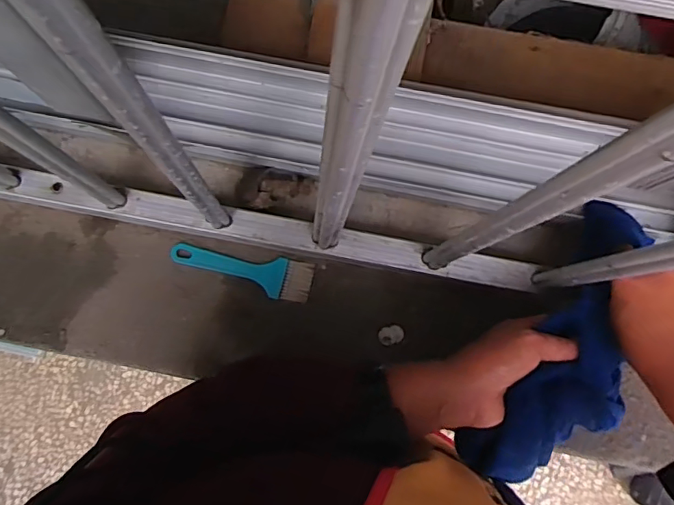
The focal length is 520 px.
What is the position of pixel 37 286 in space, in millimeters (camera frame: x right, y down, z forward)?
(-315, 36, 523)

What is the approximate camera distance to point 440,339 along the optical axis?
0.55 m

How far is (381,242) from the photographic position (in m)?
0.53

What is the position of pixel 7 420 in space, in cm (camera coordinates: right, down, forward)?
(-85.5, 43.7, 128.4)

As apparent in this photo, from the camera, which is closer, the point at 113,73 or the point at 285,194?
the point at 113,73

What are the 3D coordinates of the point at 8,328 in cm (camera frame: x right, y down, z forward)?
(-34.2, 8.0, 51.5)

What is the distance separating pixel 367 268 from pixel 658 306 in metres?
0.26

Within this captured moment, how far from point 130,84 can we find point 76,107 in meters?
0.40

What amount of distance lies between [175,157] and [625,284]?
360 mm

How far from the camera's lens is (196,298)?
539 mm

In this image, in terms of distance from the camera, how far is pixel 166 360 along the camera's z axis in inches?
20.74

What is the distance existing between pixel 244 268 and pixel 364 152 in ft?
1.05

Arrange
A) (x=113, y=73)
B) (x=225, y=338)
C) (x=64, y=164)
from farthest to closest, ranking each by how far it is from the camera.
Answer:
(x=225, y=338), (x=64, y=164), (x=113, y=73)

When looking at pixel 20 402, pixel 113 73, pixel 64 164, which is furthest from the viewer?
pixel 20 402

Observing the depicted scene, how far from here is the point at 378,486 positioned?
30.9cm

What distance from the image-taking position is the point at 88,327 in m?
0.52

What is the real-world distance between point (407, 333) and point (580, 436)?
0.20 meters

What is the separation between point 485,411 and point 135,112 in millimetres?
345

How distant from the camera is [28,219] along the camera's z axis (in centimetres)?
53.9

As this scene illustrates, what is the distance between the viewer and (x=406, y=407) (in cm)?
41.8

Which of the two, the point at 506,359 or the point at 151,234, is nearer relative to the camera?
the point at 506,359

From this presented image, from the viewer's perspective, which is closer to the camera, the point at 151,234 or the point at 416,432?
the point at 416,432

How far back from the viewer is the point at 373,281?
551 millimetres
